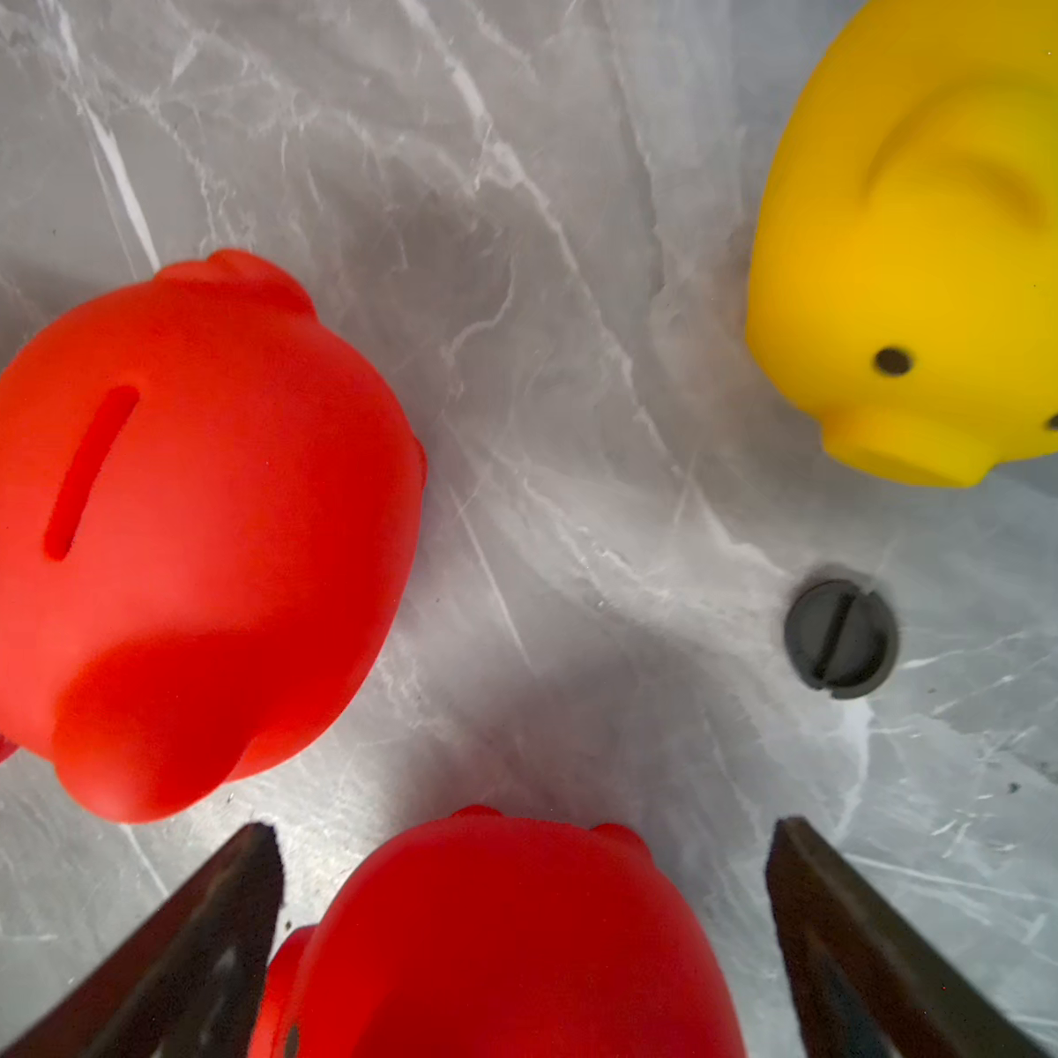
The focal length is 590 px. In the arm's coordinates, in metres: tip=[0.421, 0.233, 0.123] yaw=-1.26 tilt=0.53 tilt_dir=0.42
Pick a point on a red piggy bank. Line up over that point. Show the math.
Red piggy bank: at (502, 934)
Going straight down, the gripper lands at: (549, 699)
Gap right in the picture: about -0.007 m
Gap up in the picture: about -0.029 m
Picture right, in the arm's axes = (cos(yaw), sin(yaw)) = (cos(-1.26), sin(-1.26)) = (0.306, -0.952)
Picture up, in the arm's axes = (-sin(yaw), cos(yaw)) = (0.952, 0.306)
Move = gap right * picture right + gap up * picture up = -0.007 * (0.306, -0.952) + (-0.029) * (0.952, 0.306) = (-0.030, -0.002) m
New position = tip + move = (0.421, 0.233) + (-0.030, -0.002) = (0.391, 0.231) m
Length of the move = sqrt((-0.030)^2 + (-0.002)^2) = 0.030 m
Lined up to begin with (within 0.02 m)? 0.030 >= 0.02, so no
